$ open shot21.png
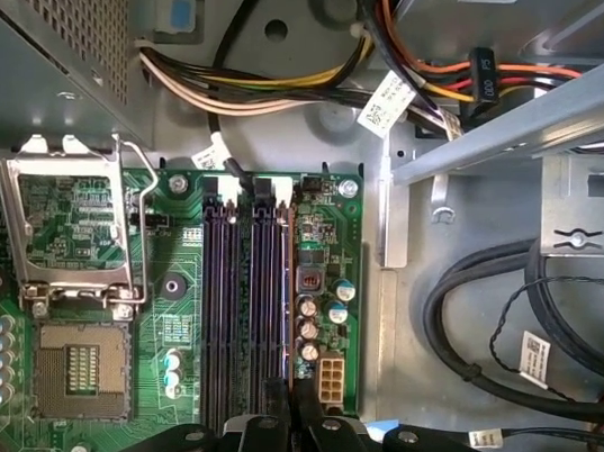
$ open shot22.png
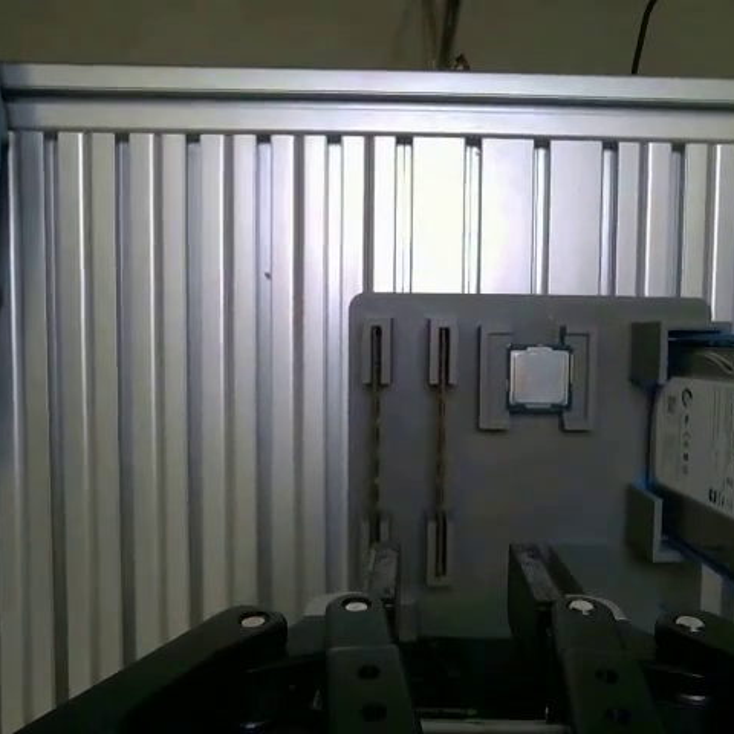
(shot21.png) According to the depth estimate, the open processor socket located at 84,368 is 19.0 cm from the camera.
